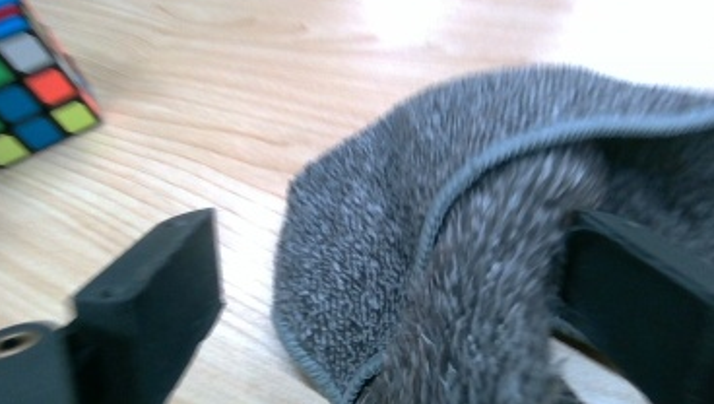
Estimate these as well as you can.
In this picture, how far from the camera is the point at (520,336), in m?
0.073 m

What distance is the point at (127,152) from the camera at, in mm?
214 mm

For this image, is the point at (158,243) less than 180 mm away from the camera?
Yes

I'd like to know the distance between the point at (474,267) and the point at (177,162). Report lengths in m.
0.167 m

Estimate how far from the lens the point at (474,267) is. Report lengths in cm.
8.1 cm

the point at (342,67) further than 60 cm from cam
No

